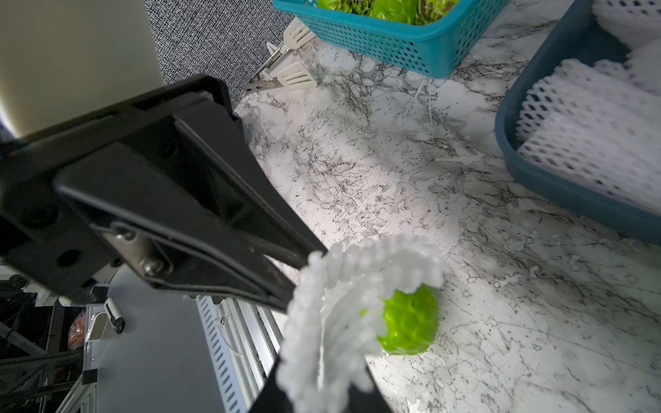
From the camera, how far is the surface at (572, 128)? Answer in a sentence.
Answer: The surface at (572, 128) appears at a camera distance of 17.3 cm.
I'm wondering how far the surface at (523, 357) is from the surface at (363, 19). Answer in a sentence.
Answer: The segment joining the surface at (363, 19) and the surface at (523, 357) has a length of 35.0 cm.
What's the distance between the surface at (572, 128) and the surface at (448, 36)? Answer in a sentence.
Answer: Going straight from the surface at (572, 128) to the surface at (448, 36) covers 13.5 cm.
closest to cam between the surface at (86, 214) and the surface at (529, 342)? Answer in a sentence.
Answer: Measured from the camera, the closer of the surface at (86, 214) and the surface at (529, 342) is the surface at (86, 214).
depth of the surface at (464, 175)
Answer in a sentence.
Answer: The depth of the surface at (464, 175) is 26.3 cm.
